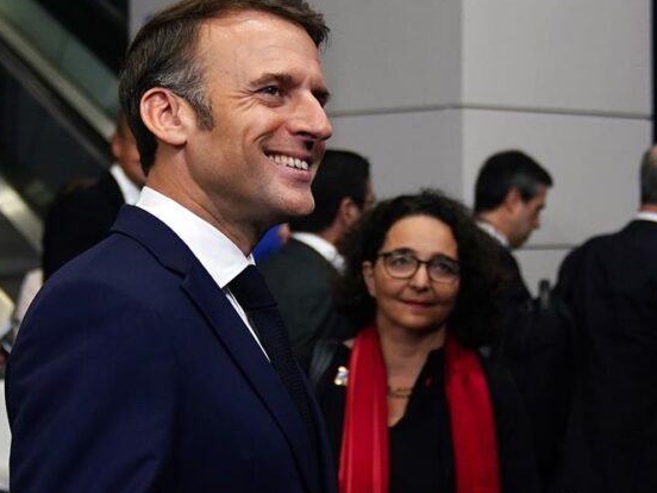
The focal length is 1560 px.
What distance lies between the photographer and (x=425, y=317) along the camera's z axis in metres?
3.61

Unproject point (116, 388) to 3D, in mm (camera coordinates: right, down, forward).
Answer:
(-234, 157, 1710)

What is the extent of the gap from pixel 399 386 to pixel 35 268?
6.60 metres

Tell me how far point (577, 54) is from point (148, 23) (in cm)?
422

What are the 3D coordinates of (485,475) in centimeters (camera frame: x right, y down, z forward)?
(34, 50, 339)

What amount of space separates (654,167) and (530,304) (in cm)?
68

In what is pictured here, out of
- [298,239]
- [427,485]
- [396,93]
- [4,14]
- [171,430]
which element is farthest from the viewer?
[4,14]

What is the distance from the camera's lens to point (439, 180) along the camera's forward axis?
225 inches

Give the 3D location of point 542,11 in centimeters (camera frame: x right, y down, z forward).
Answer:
(81, -89, 590)

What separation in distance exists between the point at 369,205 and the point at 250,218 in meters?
3.25

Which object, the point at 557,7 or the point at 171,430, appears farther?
the point at 557,7

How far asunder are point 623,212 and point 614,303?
3.86ft

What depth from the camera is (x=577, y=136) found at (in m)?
6.08

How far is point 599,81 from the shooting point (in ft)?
20.2

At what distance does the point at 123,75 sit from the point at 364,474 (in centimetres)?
156

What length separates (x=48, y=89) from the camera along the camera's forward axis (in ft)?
35.5

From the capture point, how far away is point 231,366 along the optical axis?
1.82 metres

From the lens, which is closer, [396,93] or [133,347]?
[133,347]

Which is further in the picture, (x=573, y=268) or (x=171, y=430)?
(x=573, y=268)

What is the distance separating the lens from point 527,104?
5.90m

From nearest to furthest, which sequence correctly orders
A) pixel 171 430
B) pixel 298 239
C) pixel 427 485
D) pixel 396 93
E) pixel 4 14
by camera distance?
1. pixel 171 430
2. pixel 427 485
3. pixel 298 239
4. pixel 396 93
5. pixel 4 14

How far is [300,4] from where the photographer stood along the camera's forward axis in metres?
2.05

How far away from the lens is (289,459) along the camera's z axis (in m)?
1.82
